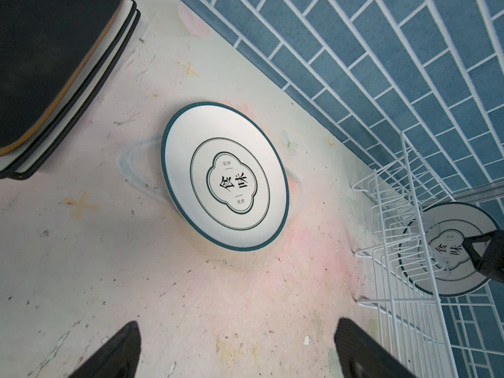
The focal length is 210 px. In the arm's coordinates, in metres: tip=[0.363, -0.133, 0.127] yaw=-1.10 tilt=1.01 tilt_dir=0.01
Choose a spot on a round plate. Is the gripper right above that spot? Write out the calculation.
Round plate: at (225, 179)
Going straight down, the gripper lands at: (155, 317)
Gap right in the picture: about 0.067 m
Gap up in the picture: about 0.147 m
Picture right, in the arm's axes = (cos(yaw), sin(yaw)) = (cos(-1.10), sin(-1.10)) = (0.454, -0.891)
Picture up, in the arm's axes = (-sin(yaw), cos(yaw)) = (0.891, 0.454)
Move = gap right * picture right + gap up * picture up = 0.067 * (0.454, -0.891) + 0.147 * (0.891, 0.454) = (0.161, 0.007) m
New position = tip + move = (0.363, -0.133) + (0.161, 0.007) = (0.524, -0.126) m
Length of the move = sqrt(0.161^2 + 0.007^2) = 0.161 m
Lined up (within 0.02 m)? 0.161 >= 0.02, so no
